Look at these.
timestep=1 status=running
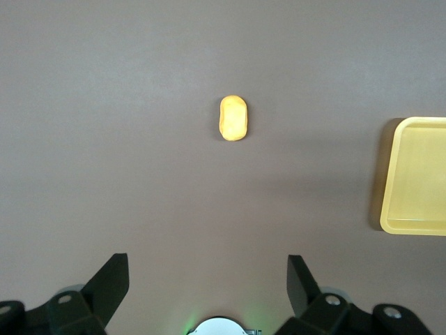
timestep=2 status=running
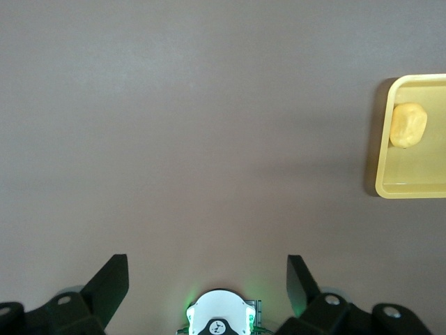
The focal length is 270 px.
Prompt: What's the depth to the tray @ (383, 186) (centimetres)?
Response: 60.5 cm

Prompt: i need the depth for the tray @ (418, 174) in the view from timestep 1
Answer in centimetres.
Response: 59.0 cm

